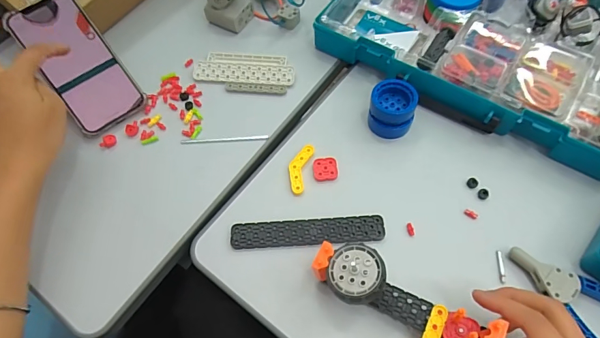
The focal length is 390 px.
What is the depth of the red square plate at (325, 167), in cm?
41.8
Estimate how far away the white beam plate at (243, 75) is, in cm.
48.1
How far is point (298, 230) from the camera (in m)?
0.383
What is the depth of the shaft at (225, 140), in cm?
44.5
